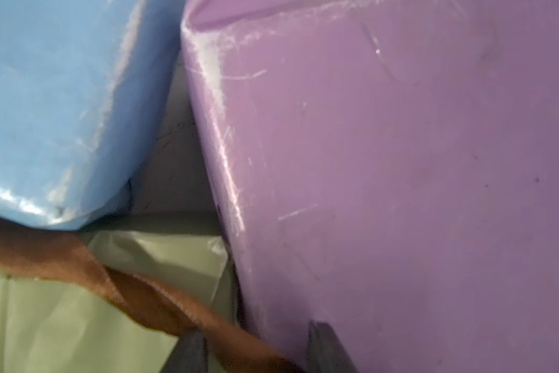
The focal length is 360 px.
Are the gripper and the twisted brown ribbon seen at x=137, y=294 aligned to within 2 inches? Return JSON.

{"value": true}

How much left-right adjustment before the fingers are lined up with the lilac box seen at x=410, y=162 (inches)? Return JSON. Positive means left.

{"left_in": -1.8}

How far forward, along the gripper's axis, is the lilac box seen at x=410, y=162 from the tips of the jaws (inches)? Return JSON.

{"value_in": 1.1}

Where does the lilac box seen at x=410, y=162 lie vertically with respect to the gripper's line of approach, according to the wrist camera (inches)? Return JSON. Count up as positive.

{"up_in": 1.5}

